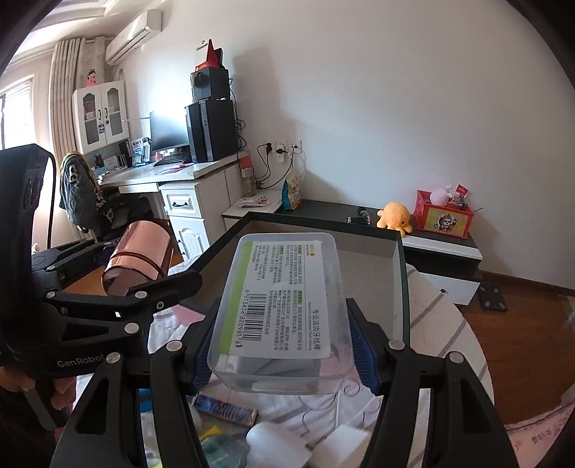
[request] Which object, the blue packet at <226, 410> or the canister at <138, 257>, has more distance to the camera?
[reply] the blue packet
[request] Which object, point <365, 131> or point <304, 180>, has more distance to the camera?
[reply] point <304, 180>
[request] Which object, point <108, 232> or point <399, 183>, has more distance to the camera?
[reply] point <108, 232>
